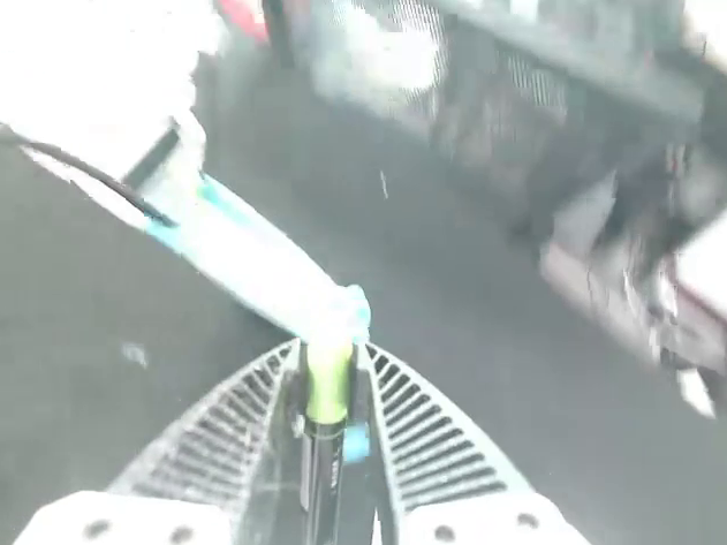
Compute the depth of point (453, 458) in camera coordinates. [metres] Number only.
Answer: 0.090
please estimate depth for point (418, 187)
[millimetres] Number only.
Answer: 568
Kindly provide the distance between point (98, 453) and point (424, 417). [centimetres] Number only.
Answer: 31.5
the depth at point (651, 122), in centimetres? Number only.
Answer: 45.4
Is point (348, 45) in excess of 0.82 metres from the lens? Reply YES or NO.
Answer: NO.
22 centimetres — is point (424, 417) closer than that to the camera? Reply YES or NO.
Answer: YES.
